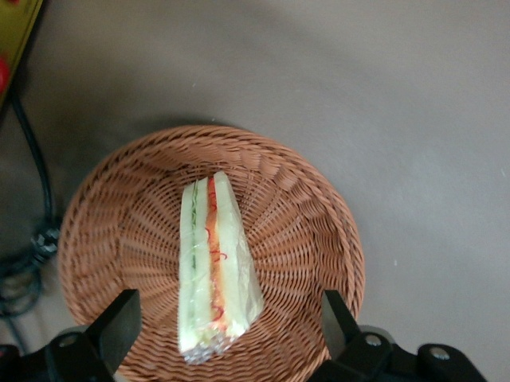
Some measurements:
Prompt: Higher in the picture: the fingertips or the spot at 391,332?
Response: The fingertips.

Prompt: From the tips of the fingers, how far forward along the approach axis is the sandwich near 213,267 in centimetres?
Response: 7.8 cm.

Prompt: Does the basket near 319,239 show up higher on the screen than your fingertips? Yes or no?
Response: Yes.

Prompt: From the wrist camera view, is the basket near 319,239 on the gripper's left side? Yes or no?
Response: No.

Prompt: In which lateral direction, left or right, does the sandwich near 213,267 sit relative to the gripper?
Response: Left.

